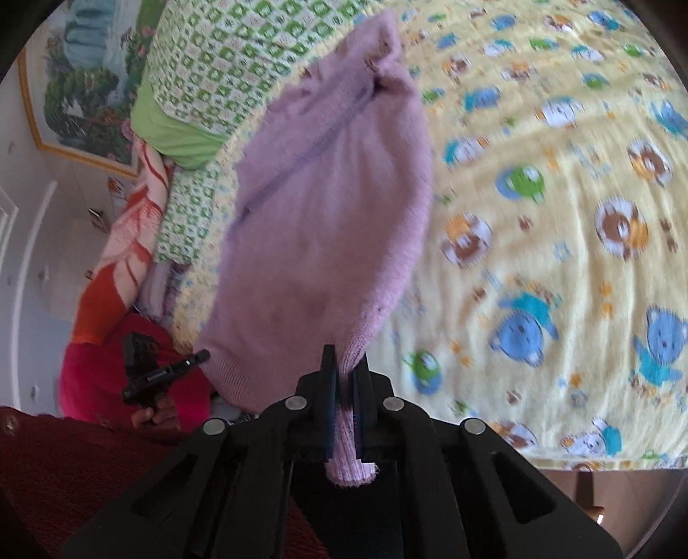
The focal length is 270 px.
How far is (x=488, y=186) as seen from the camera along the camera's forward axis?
0.131 meters

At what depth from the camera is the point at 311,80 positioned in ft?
1.300

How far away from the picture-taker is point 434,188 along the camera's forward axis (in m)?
0.163

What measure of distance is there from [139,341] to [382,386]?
475 millimetres

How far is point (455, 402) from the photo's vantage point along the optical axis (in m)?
0.124

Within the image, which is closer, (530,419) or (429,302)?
(530,419)

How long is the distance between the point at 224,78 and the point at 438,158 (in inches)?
26.92

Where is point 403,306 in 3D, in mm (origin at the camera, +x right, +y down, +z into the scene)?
(38, 14, 159)

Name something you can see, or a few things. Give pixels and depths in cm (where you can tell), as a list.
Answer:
- green pillow (180, 136): 70.2 cm
- red-orange blanket (125, 257): 68.0 cm
- sweater (327, 206)
- green-and-white patterned quilt (224, 55)

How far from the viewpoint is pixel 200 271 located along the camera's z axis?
0.775 m

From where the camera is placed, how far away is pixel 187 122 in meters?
0.631

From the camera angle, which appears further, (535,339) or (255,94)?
(255,94)

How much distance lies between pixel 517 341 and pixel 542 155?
0.340 ft

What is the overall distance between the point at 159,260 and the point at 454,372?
0.965m

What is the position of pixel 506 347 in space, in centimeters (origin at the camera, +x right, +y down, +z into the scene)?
(8.0, 3.1, 10.8)

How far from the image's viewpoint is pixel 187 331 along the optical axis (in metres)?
0.711

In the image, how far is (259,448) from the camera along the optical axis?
0.059 m

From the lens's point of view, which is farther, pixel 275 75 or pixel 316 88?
pixel 275 75
